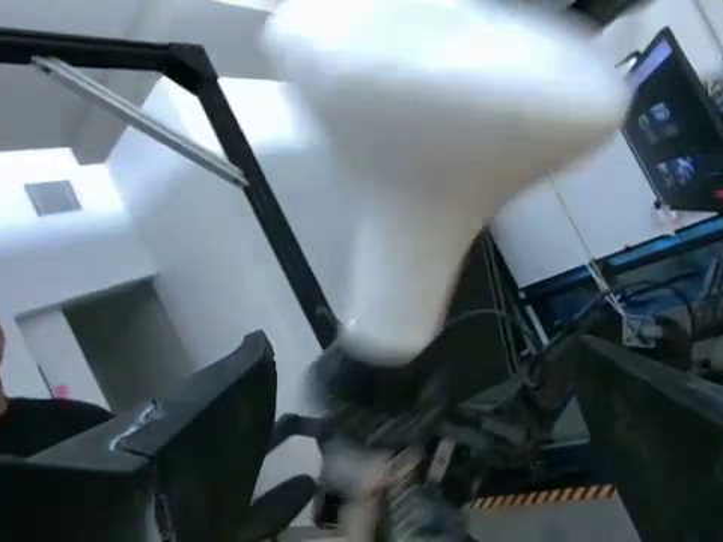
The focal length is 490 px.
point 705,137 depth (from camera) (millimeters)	794
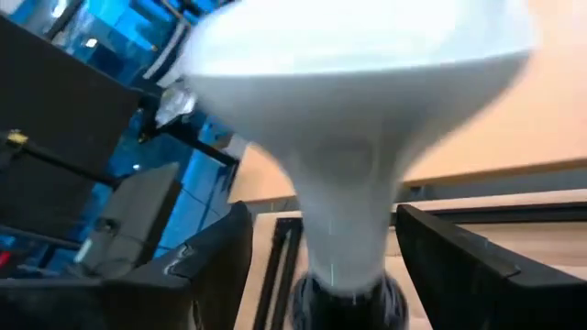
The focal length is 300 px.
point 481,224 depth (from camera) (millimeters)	441
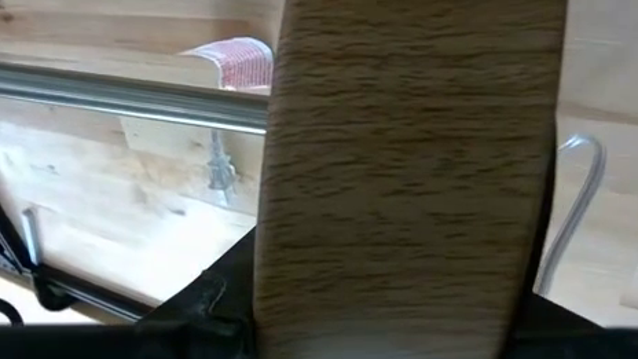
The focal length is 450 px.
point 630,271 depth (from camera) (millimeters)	296
